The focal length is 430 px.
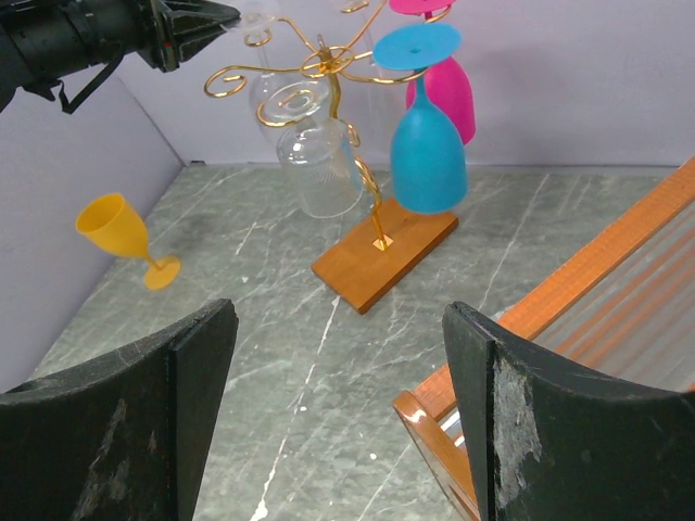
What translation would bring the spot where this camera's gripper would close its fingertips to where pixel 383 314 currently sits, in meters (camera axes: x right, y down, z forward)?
(0.043, 0.064, 0.460)

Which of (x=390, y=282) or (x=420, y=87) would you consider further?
(x=390, y=282)

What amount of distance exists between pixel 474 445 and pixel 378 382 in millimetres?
448

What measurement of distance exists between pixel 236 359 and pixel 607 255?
0.523 meters

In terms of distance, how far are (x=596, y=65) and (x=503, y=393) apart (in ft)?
2.027

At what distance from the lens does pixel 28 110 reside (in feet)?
2.326

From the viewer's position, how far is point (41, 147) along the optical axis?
731 millimetres

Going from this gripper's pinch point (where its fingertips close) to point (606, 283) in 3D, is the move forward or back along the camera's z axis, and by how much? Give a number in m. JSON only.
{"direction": "forward", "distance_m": 0.101}

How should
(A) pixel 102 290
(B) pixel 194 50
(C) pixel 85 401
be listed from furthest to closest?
1. (A) pixel 102 290
2. (B) pixel 194 50
3. (C) pixel 85 401

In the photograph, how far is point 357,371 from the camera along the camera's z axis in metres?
0.567

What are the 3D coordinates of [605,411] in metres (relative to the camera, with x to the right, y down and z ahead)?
(0.035, 0.021, 0.058)

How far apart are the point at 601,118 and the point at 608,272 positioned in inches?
18.61

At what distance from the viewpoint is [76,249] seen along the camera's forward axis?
31.54 inches

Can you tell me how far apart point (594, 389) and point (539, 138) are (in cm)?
69.0

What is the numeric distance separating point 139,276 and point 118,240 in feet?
0.498

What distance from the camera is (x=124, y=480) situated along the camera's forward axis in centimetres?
7.5

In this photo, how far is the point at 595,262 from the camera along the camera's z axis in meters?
0.253

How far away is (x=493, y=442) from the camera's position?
101 millimetres

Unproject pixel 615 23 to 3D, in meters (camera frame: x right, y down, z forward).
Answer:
(0.316, -0.286, 0.515)

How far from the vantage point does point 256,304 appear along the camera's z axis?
68.3 cm

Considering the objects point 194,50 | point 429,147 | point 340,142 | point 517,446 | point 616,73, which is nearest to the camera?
point 517,446

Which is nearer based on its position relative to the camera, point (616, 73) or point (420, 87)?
point (420, 87)

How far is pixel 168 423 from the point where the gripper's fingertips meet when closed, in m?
0.071

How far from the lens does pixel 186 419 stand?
10.3 centimetres

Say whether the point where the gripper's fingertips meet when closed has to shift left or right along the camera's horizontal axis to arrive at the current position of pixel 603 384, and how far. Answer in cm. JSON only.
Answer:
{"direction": "right", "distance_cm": 4.7}

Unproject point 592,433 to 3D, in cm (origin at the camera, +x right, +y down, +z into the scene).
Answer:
(3.4, 2.6, 6.1)

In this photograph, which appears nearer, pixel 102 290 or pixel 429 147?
pixel 429 147
